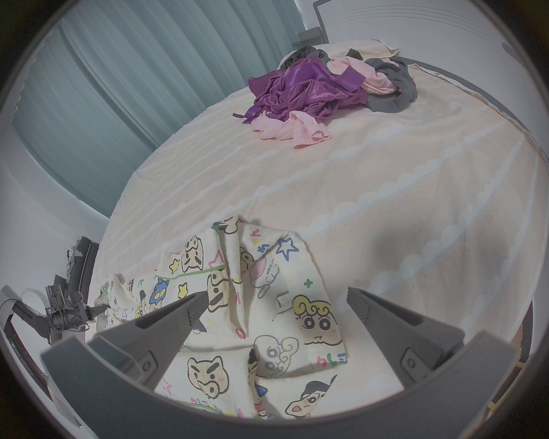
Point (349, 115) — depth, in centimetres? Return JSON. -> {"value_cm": 21.7}
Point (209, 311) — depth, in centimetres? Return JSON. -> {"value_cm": 12.1}
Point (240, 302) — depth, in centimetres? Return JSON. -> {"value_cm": 12.5}
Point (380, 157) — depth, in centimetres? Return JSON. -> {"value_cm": 15.4}
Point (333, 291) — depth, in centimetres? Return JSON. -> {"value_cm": 11.4}
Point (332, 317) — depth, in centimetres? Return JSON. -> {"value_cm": 10.2}
